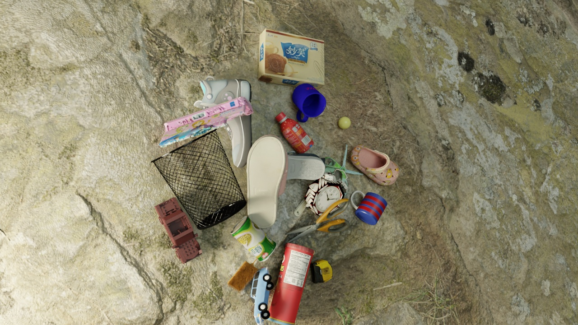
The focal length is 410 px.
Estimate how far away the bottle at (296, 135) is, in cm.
125.6
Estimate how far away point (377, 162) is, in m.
1.304
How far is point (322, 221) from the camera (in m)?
1.225
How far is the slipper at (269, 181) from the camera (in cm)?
115.9
